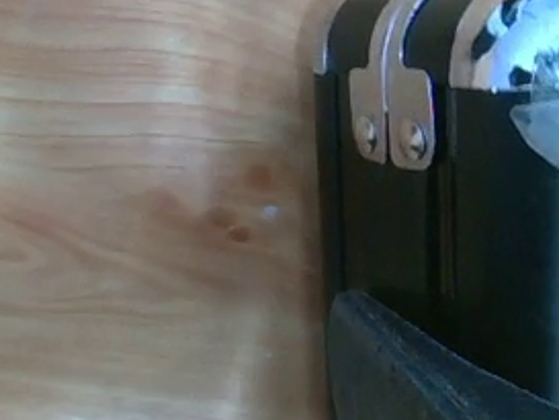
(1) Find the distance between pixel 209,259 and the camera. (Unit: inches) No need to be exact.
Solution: 6
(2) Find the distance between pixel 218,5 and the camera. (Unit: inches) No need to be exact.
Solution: 6
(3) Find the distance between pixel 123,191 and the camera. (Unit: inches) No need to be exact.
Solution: 6
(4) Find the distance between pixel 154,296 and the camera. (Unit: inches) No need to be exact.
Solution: 6
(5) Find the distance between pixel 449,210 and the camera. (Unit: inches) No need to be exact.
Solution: 5
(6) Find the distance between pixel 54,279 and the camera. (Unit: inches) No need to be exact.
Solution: 6
